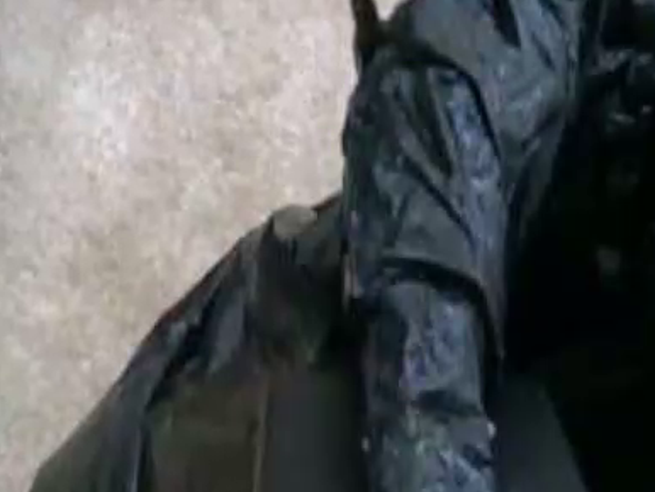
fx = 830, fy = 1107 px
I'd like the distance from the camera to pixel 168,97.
Depth: 61.5 centimetres.

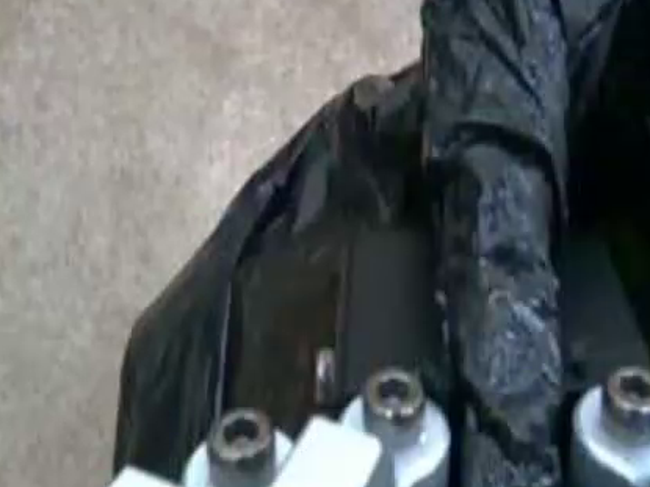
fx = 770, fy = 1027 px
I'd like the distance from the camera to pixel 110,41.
Depth: 59.0 centimetres.

